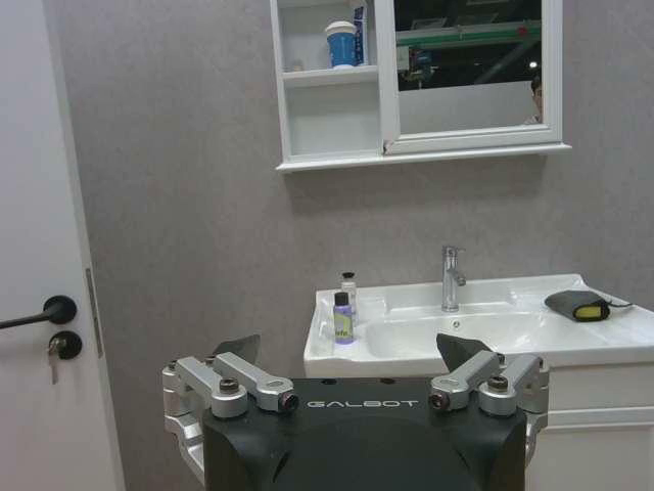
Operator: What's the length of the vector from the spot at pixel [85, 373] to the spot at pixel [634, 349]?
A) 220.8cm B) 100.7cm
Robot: B)
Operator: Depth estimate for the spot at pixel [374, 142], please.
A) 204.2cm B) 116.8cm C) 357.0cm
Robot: B)
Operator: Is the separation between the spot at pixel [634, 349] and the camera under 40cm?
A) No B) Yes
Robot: A)
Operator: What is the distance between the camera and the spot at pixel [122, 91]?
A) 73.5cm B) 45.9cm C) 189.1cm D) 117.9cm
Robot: D)
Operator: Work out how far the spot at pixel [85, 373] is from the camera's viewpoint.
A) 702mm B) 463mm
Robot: A)
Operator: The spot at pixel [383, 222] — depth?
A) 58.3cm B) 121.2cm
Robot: B)
